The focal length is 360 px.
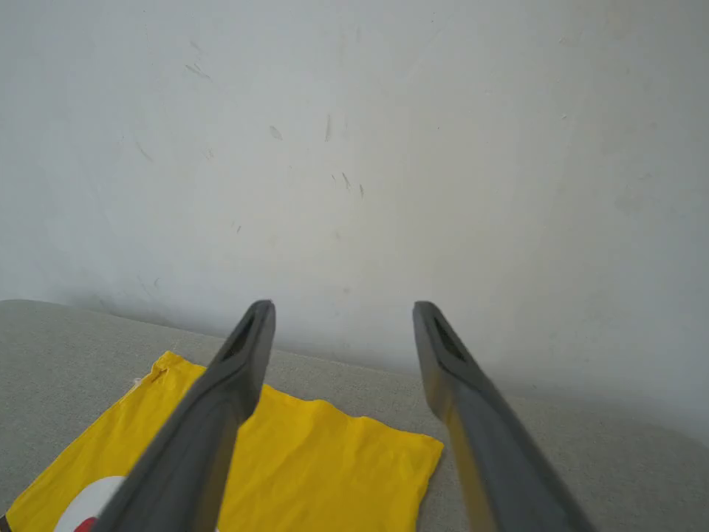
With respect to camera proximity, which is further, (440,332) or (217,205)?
(217,205)

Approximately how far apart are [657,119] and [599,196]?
2.97 inches

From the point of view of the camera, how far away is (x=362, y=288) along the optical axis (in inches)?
19.57

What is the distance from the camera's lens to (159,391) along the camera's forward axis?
395 mm

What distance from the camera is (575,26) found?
28.2cm

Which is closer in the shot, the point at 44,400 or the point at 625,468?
the point at 625,468

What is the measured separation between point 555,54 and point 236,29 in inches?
11.63

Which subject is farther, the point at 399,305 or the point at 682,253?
the point at 399,305

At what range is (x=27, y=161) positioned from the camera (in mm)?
561

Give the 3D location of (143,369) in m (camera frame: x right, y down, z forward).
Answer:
(-0.266, 0.130, 0.449)

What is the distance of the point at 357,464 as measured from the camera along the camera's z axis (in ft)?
1.108

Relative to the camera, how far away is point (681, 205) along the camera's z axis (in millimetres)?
327

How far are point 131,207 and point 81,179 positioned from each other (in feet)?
0.305

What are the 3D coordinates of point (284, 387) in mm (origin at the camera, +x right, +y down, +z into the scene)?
(-82, 142, 424)

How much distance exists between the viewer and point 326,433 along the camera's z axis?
0.364 m

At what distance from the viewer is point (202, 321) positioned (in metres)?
0.658

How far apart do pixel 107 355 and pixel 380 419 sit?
37.1cm

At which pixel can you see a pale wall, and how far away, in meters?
(348, 148), 0.390 meters
